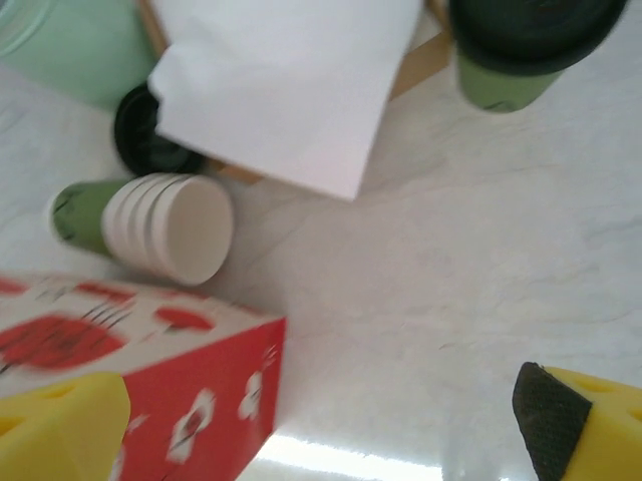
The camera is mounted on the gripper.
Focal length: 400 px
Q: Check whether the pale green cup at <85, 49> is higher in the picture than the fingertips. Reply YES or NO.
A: YES.
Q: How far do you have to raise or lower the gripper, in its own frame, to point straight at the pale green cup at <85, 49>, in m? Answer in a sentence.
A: The gripper's vertical error to the pale green cup at <85, 49>, expressed in its own frame, is 0.073 m up.
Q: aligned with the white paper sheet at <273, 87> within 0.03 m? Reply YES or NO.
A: NO
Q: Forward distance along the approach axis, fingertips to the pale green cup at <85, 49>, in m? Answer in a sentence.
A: Along where the gripper points, the separation between its tips and the pale green cup at <85, 49> is 0.273 m.
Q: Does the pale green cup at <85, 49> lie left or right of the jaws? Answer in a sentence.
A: Aligning the TCP with the pale green cup at <85, 49> requires a shift to the left.
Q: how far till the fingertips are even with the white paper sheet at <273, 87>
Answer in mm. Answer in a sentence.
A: The white paper sheet at <273, 87> lies ahead of the gripper tips, along the gripper axis, by 265 mm.
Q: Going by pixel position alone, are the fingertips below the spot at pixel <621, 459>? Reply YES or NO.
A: NO.
